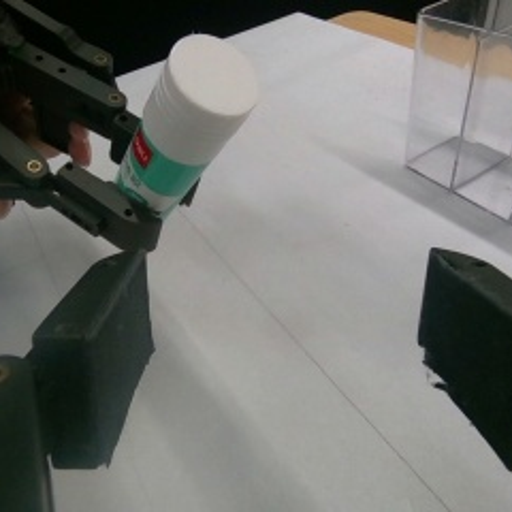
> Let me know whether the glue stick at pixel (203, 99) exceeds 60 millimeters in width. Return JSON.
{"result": false}
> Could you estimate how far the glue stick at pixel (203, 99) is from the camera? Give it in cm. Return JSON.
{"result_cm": 13}
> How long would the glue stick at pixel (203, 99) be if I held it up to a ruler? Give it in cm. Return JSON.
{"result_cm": 6}
